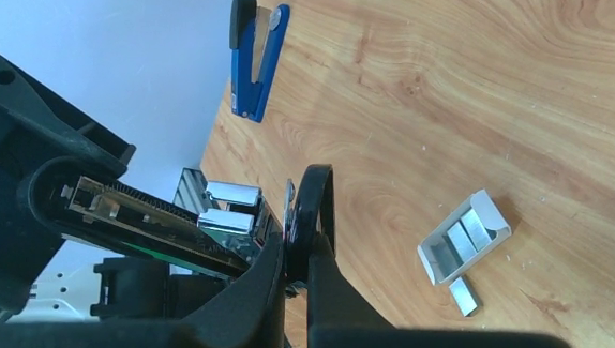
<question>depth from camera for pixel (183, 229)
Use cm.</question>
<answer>20.0</answer>
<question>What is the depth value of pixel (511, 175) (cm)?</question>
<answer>27.7</answer>
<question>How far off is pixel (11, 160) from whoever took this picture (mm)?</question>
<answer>223</answer>
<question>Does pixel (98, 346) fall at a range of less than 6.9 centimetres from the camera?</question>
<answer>Yes.</answer>
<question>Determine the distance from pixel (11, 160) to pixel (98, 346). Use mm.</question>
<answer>229</answer>
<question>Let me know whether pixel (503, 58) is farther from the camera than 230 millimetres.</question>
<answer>Yes.</answer>
